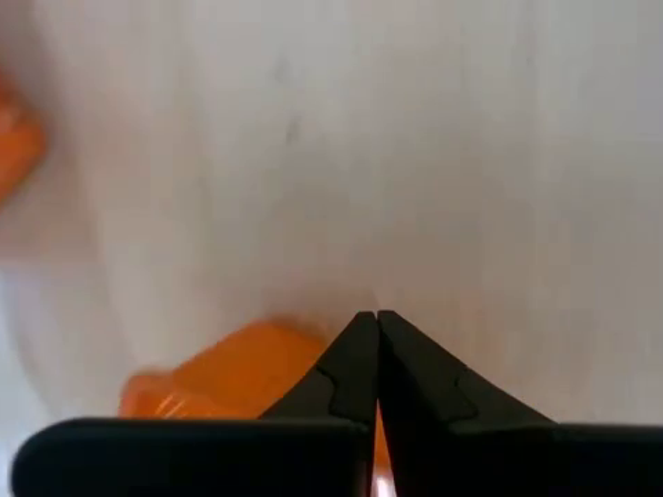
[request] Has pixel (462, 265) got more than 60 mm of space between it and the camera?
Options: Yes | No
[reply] Yes
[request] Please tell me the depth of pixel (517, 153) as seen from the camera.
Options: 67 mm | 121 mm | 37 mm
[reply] 121 mm
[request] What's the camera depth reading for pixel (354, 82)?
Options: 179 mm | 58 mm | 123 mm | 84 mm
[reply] 123 mm
